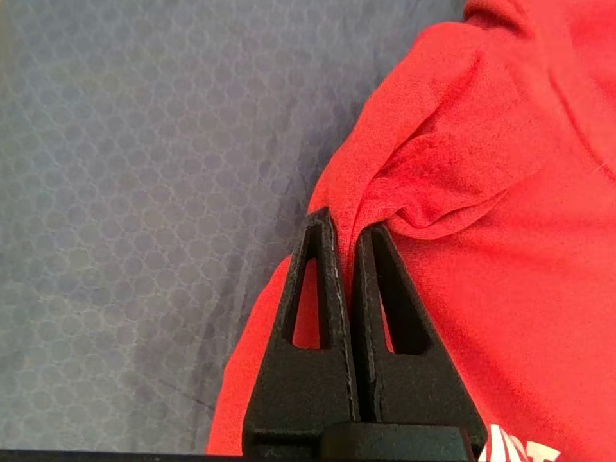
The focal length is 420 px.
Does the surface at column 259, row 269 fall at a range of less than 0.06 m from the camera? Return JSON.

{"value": false}

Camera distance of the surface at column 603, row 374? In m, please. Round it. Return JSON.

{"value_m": 0.15}

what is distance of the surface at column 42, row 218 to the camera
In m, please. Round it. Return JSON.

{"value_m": 0.14}

